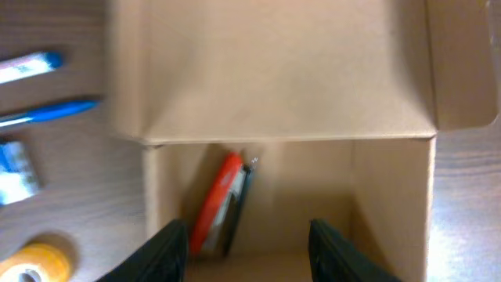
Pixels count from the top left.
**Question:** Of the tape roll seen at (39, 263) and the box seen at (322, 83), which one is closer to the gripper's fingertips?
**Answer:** the box

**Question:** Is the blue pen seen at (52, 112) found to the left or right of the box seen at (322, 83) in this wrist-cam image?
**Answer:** left

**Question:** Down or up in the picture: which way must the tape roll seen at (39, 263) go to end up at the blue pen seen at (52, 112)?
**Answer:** up

